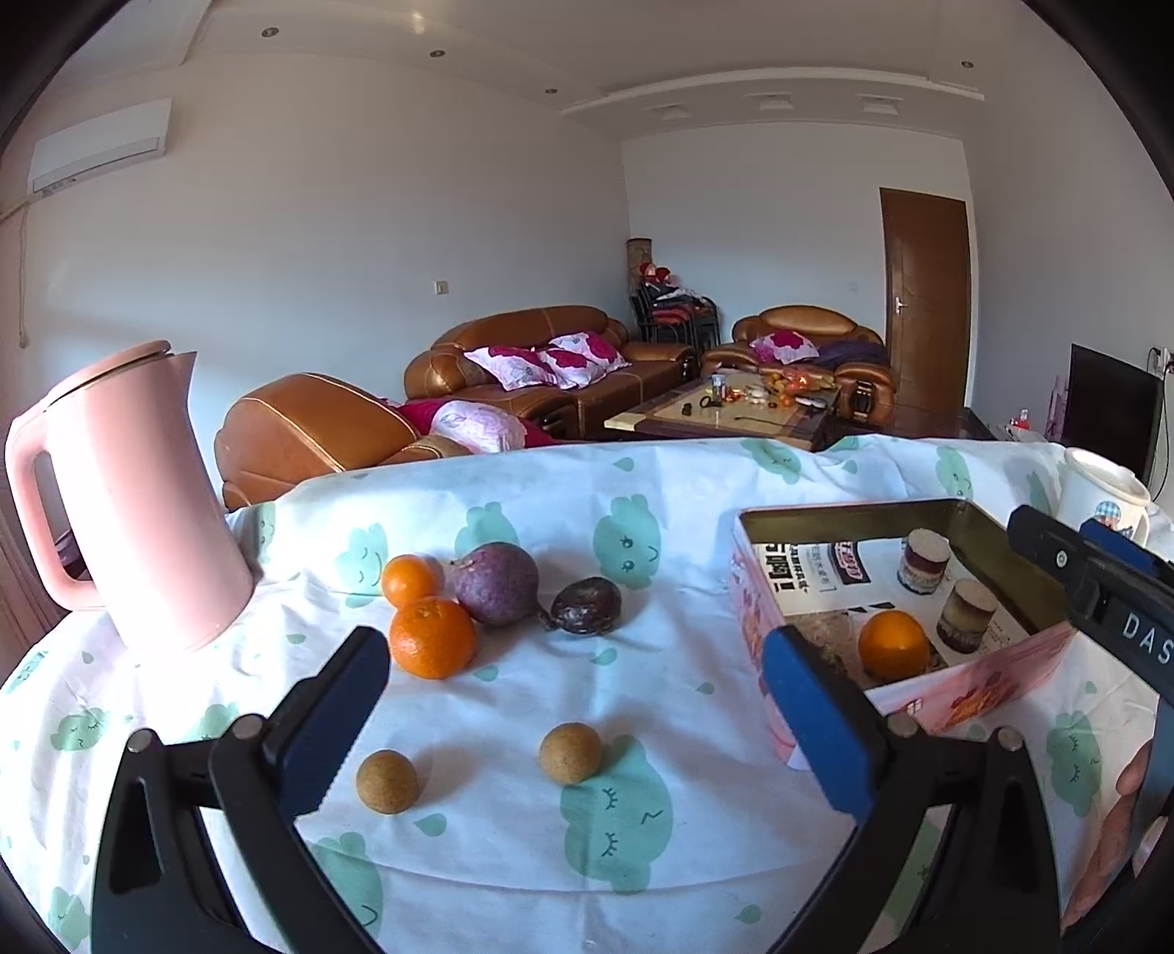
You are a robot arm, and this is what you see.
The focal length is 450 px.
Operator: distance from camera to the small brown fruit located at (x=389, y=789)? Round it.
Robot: ~13 cm
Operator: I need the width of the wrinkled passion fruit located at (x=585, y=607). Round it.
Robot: ~4 cm
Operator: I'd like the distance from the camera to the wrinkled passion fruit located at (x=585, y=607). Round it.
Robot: ~23 cm
